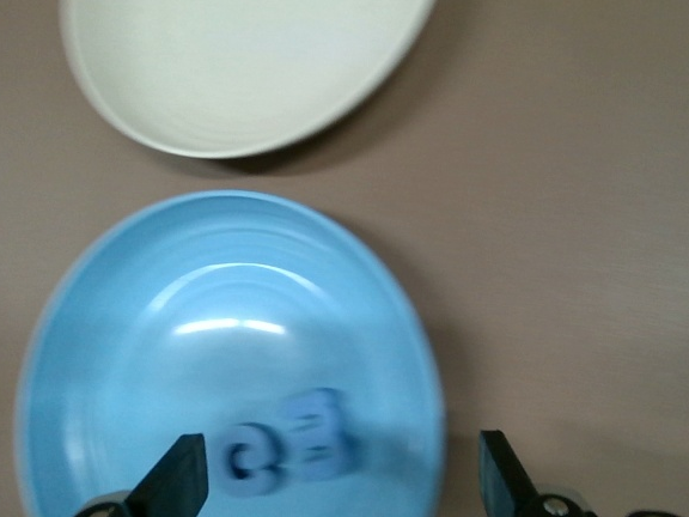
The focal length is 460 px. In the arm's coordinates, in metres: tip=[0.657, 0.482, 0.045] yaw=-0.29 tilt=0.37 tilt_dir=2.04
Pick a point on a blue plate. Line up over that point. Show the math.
Blue plate: at (230, 316)
Where the gripper would land: (371, 421)
Error right in the picture ~ -0.070 m
Error up in the picture ~ 0.047 m
Picture right, in the arm's axes = (cos(yaw), sin(yaw)) = (cos(-0.29), sin(-0.29)) = (0.958, -0.286)
Picture up, in the arm's axes = (-sin(yaw), cos(yaw)) = (0.286, 0.958)
Move = error right * picture right + error up * picture up = -0.070 * (0.958, -0.286) + 0.047 * (0.286, 0.958) = (-0.054, 0.065) m
Goal = tip + move = (0.657, 0.482) + (-0.054, 0.065) = (0.603, 0.547) m
Distance to move = sqrt((-0.054)**2 + 0.065**2) = 0.085 m
Lined up before the move (within 0.02 m)? 0.085 >= 0.02, so no
